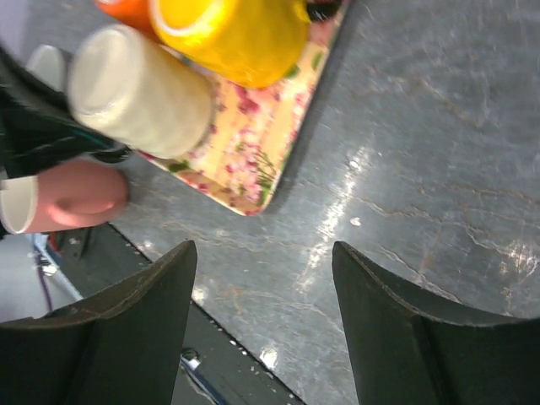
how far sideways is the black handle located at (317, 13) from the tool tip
right: 3.8 centimetres
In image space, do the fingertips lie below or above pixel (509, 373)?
above
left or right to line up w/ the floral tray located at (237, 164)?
left
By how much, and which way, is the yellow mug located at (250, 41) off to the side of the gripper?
left: 0.9 centimetres
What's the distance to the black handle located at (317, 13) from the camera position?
23.4 centimetres
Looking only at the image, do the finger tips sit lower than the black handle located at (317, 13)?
yes
